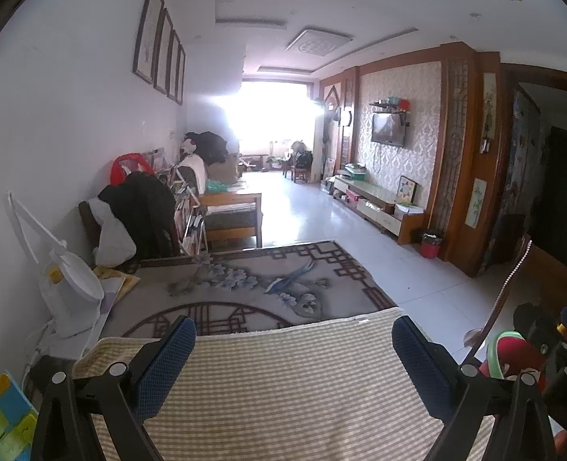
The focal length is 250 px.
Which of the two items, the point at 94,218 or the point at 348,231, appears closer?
the point at 94,218

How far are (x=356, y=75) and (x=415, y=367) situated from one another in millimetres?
4426

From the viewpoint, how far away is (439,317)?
56.49 inches

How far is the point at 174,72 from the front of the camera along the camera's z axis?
1.98m

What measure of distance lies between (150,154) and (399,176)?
2846mm

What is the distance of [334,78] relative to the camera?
413.0 centimetres

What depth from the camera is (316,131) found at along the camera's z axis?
4802 mm

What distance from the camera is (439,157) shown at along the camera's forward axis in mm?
2135

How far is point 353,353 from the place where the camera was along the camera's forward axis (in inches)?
15.59

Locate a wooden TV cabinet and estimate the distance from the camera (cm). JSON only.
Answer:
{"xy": [377, 209], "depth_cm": 283.0}

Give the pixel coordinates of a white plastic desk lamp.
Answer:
(69, 289)

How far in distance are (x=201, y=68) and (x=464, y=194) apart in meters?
3.53

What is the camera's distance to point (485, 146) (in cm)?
156.4

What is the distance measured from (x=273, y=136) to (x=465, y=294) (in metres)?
4.82

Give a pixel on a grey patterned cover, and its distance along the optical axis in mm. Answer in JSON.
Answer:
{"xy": [254, 289], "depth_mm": 581}

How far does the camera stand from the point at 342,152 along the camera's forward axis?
4.24 m

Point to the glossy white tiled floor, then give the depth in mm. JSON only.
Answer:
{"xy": [393, 261], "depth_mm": 2180}

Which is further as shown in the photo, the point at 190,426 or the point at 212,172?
the point at 212,172

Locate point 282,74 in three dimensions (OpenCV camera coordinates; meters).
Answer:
(-0.064, -3.298, 4.394)

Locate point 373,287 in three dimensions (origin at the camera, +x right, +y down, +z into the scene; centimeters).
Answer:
(23.2, 14.5, 59.1)

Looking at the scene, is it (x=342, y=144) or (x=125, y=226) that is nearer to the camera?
(x=125, y=226)
